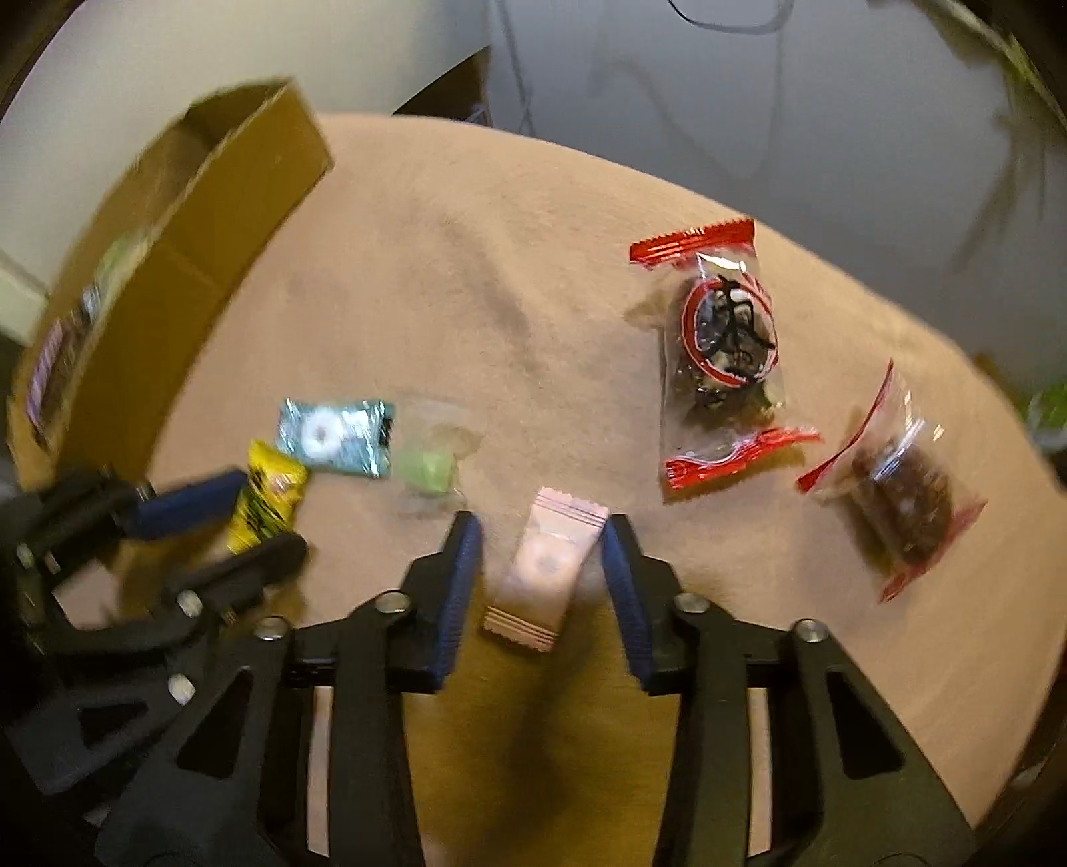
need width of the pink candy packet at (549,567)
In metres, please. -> 0.019
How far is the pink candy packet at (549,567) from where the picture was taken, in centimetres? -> 11.1
